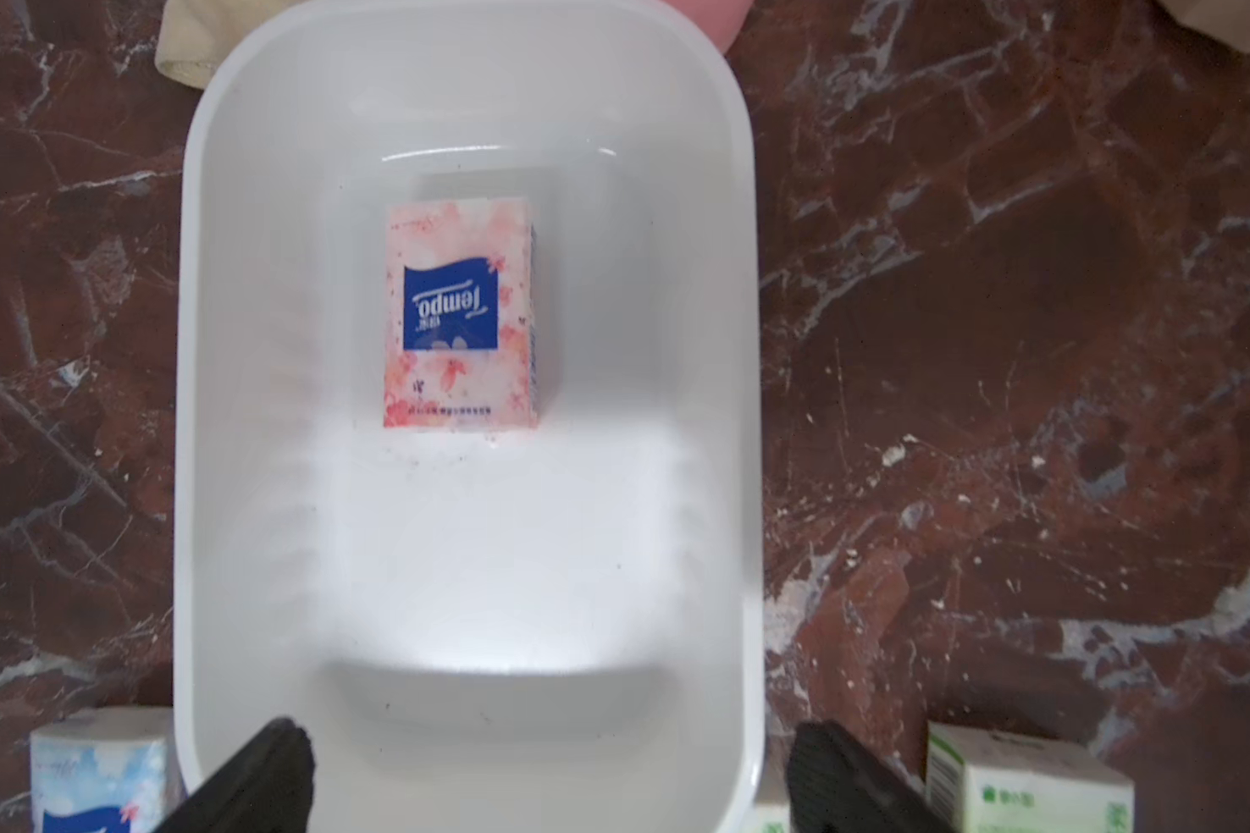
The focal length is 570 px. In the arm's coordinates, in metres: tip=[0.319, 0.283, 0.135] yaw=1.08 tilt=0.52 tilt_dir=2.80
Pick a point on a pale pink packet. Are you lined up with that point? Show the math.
Pale pink packet: pixel (458, 383)
Spot straight below the gripper: (581, 577)
Error right in the picture: about -0.040 m
Error up in the picture: about 0.067 m
Picture right, in the arm's axes = (cos(yaw), sin(yaw)) = (cos(1.08), sin(1.08)) = (0.471, 0.882)
Picture up, in the arm's axes = (-sin(yaw), cos(yaw)) = (-0.882, 0.471)
Move = error right * picture right + error up * picture up = -0.040 * (0.471, 0.882) + 0.067 * (-0.882, 0.471) = (-0.078, -0.004) m
New position = tip + move = (0.319, 0.283) + (-0.078, -0.004) = (0.241, 0.279) m
Length of the move = sqrt((-0.078)^2 + (-0.004)^2) = 0.078 m
Lined up (within 0.02 m)? 0.078 >= 0.02, so no
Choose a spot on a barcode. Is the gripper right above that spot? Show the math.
Barcode: pixel (937, 770)
Spot straight below the gripper: (581, 577)
Error right in the picture: about 0.126 m
Error up in the picture: about -0.059 m
Picture right, in the arm's axes = (cos(yaw), sin(yaw)) = (cos(1.08), sin(1.08)) = (0.471, 0.882)
Picture up, in the arm's axes = (-sin(yaw), cos(yaw)) = (-0.882, 0.471)
Move = error right * picture right + error up * picture up = 0.126 * (0.471, 0.882) + (-0.059) * (-0.882, 0.471) = (0.111, 0.083) m
New position = tip + move = (0.319, 0.283) + (0.111, 0.083) = (0.430, 0.366) m
Length of the move = sqrt(0.111^2 + 0.083^2) = 0.139 m
Lined up (within 0.02 m)? 0.139 >= 0.02, so no
